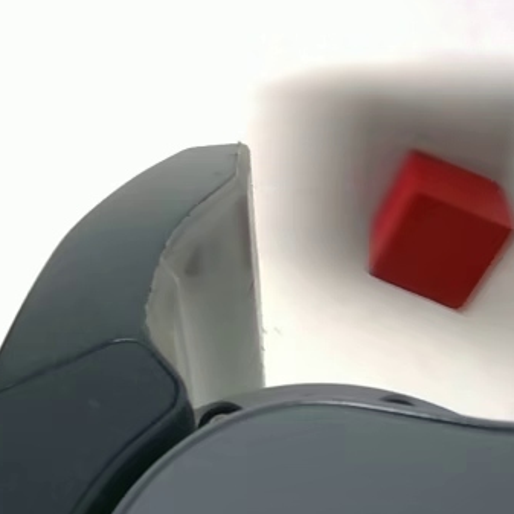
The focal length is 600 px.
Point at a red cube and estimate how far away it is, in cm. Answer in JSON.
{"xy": [446, 226], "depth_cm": 21.4}
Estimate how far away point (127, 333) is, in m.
0.076
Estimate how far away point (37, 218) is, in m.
0.301
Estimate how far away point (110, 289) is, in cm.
8.3
